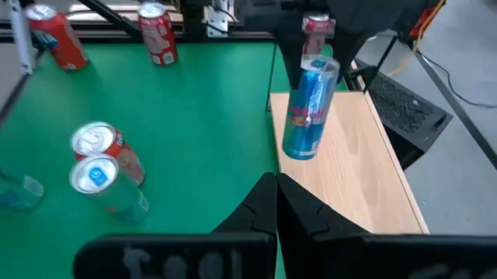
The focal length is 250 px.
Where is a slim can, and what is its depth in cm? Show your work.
Location: (99, 180)
Opposite edges: (100, 204), (123, 173)
Apparent span = √((123 - 100)² + (204 - 173)²) = 39 px
Real span ≈ 4.7 cm
Distance = focal length × real span / apparent span = 250 × 4.7 / 39 = 30.1 cm
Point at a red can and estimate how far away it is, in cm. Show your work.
Location: (50, 27)
Opposite edges: (43, 44), (70, 27)
Apparent span = √((70 - 43)² + (44 - 27)²) = 32 px
Real span ≈ 6.3 cm
Distance = focal length × real span / apparent span = 250 × 6.3 / 32 = 49.2 cm
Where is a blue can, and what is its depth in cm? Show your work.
Location: (309, 101)
Opposite edges: (294, 158), (321, 56)
Apparent span = √((321 - 294)² + (158 - 56)²) = 106 px
Real span ≈ 13.9 cm
Distance = focal length × real span / apparent span = 250 × 13.9 / 106 = 32.8 cm
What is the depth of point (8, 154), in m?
0.443
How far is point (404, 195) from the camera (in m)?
0.392
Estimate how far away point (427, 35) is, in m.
2.288
